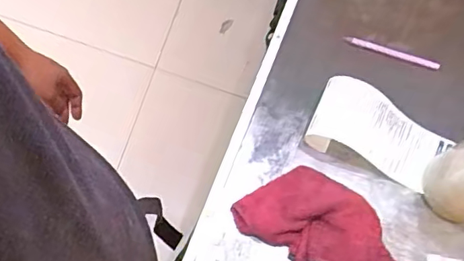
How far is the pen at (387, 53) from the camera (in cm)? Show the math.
Edges: (343, 37), (440, 67)
Actual size across the line of sight: about 13.0 cm
Size in the image = sqrt((440 - 343)^2 + (67 - 37)^2) = 102 px
Focal length: about 490 px
Depth = focal length * actual size / size in the image = 490 * 13.0 / 102 = 62.5 cm
